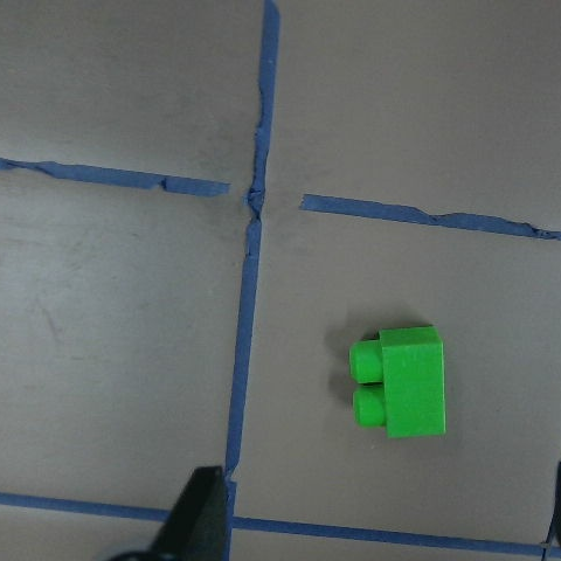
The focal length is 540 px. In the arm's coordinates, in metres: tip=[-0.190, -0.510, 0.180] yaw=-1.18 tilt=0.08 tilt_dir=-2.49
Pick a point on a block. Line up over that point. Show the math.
Block: at (397, 367)
Spot straight below the gripper: (358, 308)
Offset right in the image ≈ 0.022 m
Offset up in the image ≈ -0.030 m
Image right, in the arm's axes = (cos(yaw), sin(yaw)) = (cos(-1.18), sin(-1.18)) = (0.381, -0.925)
Image up, in the arm's axes = (-sin(yaw), cos(yaw)) = (0.925, 0.381)
Move = offset right × image right + offset up × image up = 0.022 × (0.381, -0.925) + (-0.030) × (0.925, 0.381) = (-0.019, -0.032) m
Target = tip + move = (-0.190, -0.510) + (-0.019, -0.032) = (-0.209, -0.542) m
Distance to move = √((-0.019)² + (-0.032)²) = 0.037 m
Lined up already (within 0.02 m)? 0.037 ≥ 0.02, so no
